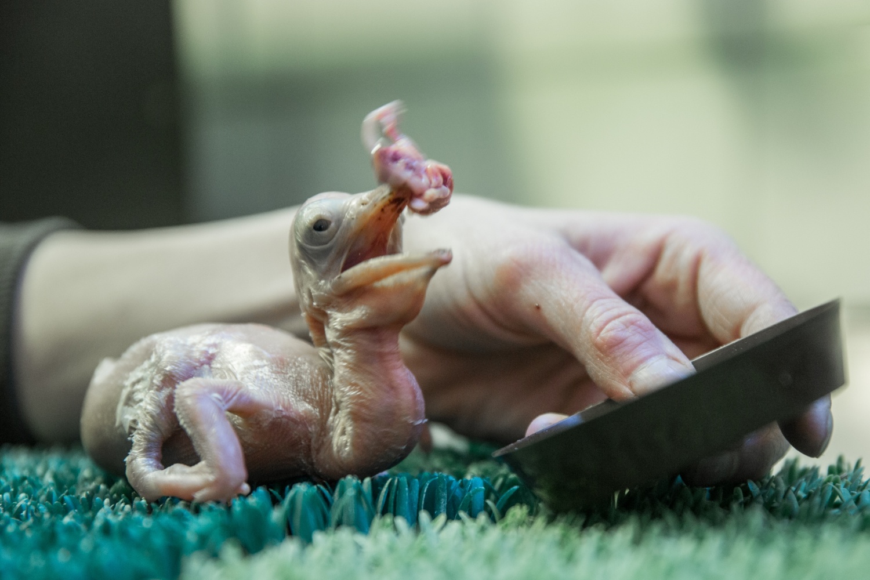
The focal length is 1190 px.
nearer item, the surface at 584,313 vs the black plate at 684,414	black plate at 684,414
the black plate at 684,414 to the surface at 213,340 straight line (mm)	151
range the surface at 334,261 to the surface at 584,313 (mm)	88
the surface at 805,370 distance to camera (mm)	334
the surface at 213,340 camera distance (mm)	381
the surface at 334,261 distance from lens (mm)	357
